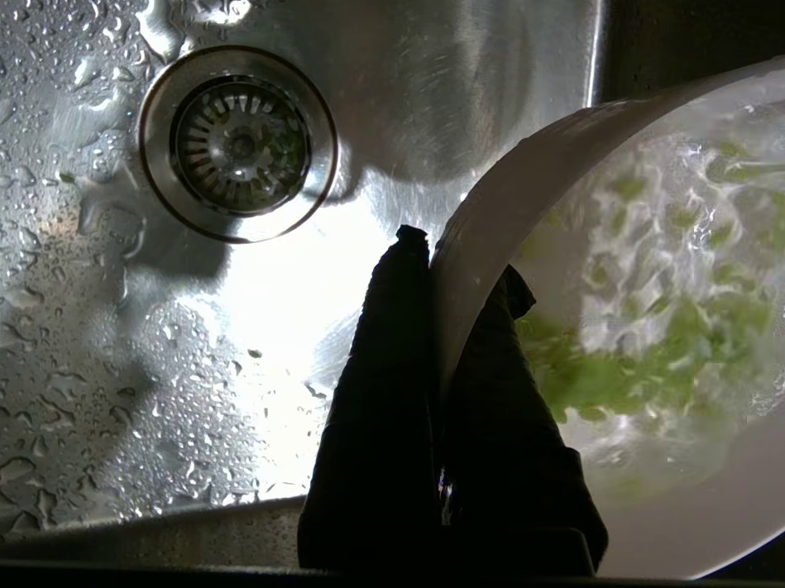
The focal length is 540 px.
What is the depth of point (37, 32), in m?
0.287
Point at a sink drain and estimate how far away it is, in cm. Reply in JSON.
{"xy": [238, 138], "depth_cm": 33.6}
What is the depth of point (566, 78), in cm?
36.1
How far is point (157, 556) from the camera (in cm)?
40.6
